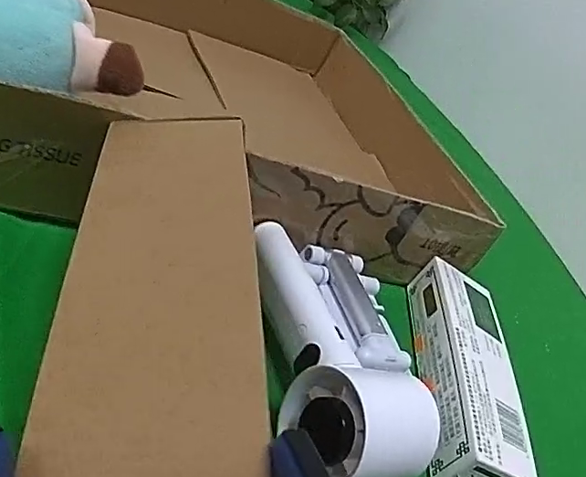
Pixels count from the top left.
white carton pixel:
(x=474, y=379)
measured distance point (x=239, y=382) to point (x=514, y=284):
520 mm
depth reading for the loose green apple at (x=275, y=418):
not found
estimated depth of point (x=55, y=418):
118 mm
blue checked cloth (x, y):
blue checked cloth not found
